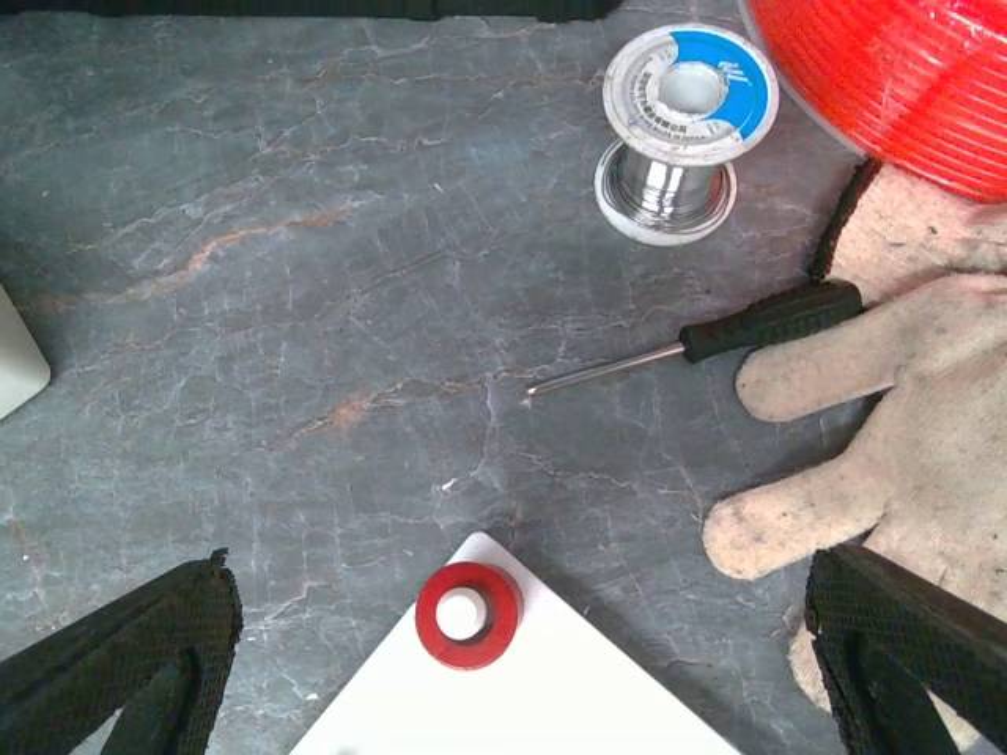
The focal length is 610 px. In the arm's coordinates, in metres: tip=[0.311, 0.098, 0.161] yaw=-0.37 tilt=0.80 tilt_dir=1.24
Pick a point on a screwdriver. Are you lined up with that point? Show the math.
Screwdriver: at (795, 313)
Spot straight below the gripper: (525, 584)
Gap right in the image ≈ 0.110 m
Gap up in the image ≈ 0.104 m
Image right, in the arm's axes = (cos(yaw), sin(yaw)) = (cos(-0.37), sin(-0.37)) = (0.932, -0.362)
Image up, in the arm's axes = (-sin(yaw), cos(yaw)) = (0.362, 0.932)
Move = gap right × image right + gap up × image up = 0.110 × (0.932, -0.362) + 0.104 × (0.362, 0.932) = (0.140, 0.057) m
Goal = tip + move = (0.311, 0.098) + (0.140, 0.057) = (0.451, 0.155) m
Length of the move = √(0.140² + 0.057²) = 0.151 m
Lined up (within 0.02 m)? 0.151 ≥ 0.02, so no
